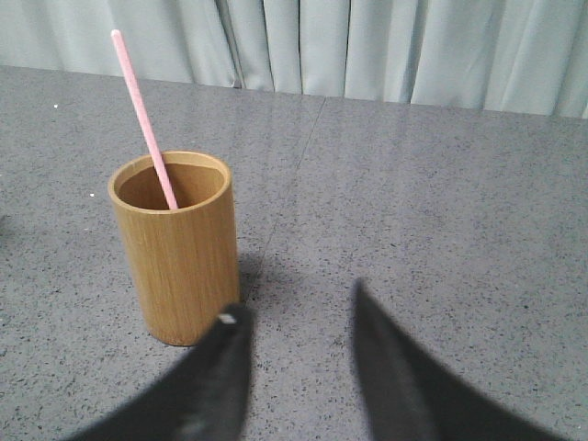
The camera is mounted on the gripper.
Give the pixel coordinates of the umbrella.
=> Not in view.
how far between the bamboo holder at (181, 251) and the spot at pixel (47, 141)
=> 17.0 in.
